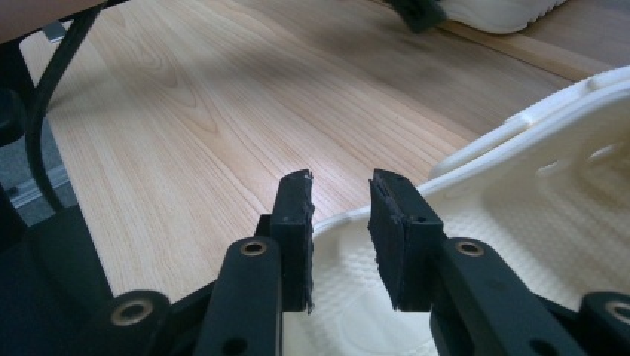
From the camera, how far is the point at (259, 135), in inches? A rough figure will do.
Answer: 9 inches
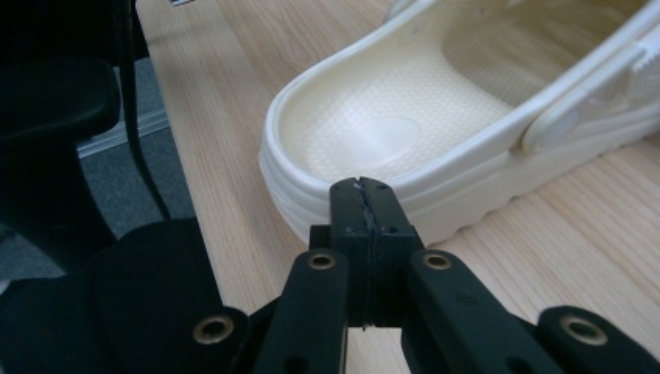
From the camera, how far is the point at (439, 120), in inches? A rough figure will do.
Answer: 6 inches
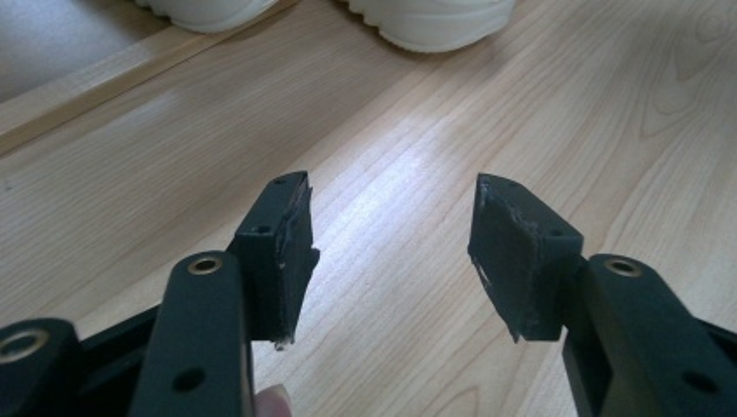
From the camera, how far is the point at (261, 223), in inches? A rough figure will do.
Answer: 3 inches
